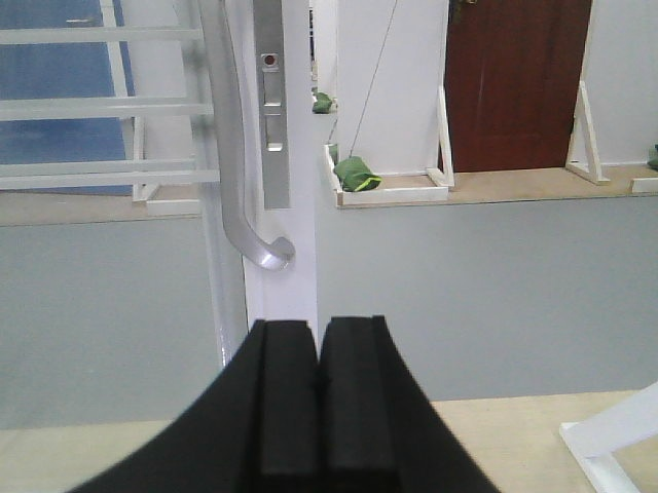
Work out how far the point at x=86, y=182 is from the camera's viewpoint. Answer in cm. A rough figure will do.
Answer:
51 cm
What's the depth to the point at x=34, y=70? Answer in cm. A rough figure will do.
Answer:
48 cm
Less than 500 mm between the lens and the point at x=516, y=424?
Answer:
no
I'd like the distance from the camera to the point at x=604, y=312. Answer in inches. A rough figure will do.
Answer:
69 in
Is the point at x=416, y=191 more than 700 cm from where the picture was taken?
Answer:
no
